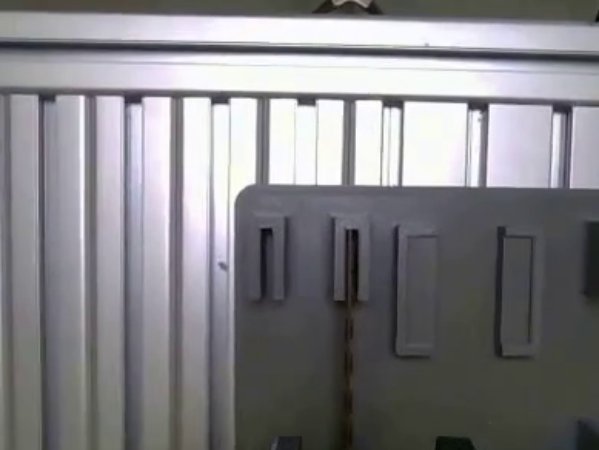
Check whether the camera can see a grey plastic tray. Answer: Yes
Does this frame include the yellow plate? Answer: No
